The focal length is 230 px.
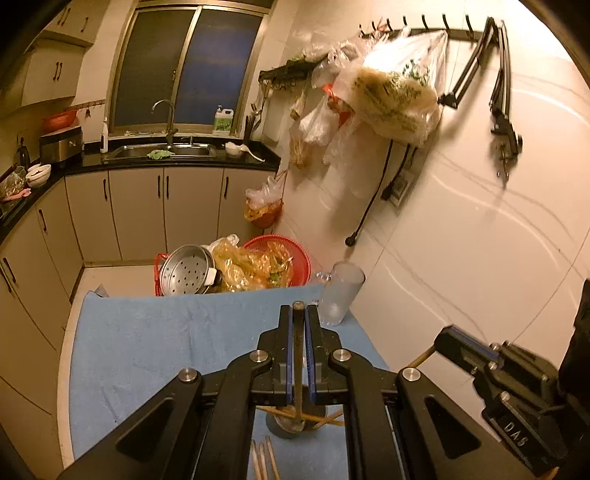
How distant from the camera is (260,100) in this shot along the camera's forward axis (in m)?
1.373

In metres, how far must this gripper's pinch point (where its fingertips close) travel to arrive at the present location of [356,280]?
0.400

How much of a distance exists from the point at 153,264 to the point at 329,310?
143.8cm

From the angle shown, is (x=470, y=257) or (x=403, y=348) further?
(x=403, y=348)

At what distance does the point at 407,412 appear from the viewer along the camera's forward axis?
0.169 ft

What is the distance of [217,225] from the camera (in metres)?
1.452

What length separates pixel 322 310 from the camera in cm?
53.3

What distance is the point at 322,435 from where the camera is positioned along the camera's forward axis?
31.3 centimetres

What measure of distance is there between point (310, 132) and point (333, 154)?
0.287 metres

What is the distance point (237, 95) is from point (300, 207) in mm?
1200

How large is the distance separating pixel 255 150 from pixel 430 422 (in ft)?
5.683

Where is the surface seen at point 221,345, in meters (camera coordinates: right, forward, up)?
(-0.151, 0.421, -0.190)

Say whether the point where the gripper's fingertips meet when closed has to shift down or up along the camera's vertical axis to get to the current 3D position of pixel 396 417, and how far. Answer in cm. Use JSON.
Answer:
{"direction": "down", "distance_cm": 2.3}

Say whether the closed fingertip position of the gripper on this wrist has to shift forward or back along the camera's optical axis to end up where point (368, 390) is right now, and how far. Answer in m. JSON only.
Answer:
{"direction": "back", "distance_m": 0.069}

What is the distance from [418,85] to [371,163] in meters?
0.288

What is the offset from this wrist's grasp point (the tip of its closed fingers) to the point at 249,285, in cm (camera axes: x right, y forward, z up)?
(-16.7, 70.0, -8.5)

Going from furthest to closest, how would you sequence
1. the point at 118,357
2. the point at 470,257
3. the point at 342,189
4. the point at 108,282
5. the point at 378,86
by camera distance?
the point at 108,282 → the point at 342,189 → the point at 470,257 → the point at 378,86 → the point at 118,357

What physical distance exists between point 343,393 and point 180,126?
1.952 metres

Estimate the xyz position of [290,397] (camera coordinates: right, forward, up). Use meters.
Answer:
(-0.001, 0.067, -0.050)

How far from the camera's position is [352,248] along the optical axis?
769mm

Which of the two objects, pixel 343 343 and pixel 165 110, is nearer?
pixel 343 343

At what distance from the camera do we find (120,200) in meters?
1.046

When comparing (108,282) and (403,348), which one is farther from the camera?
(108,282)

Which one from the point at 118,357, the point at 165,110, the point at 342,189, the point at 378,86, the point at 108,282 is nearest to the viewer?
the point at 118,357

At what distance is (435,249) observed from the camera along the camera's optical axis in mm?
478

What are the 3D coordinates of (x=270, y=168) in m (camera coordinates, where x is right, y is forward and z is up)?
(-0.147, 1.326, 0.523)

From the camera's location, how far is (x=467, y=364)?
0.330 ft
